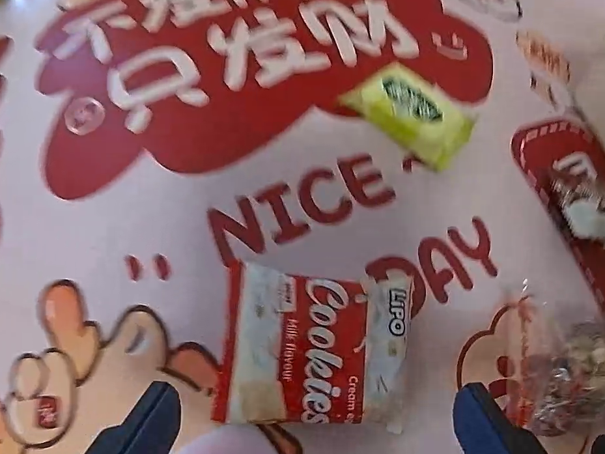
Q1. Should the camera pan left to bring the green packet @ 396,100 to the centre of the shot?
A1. No.

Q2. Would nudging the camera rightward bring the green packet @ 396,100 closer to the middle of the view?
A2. Yes.

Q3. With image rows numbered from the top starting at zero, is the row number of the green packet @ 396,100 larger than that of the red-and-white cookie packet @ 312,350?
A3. No.

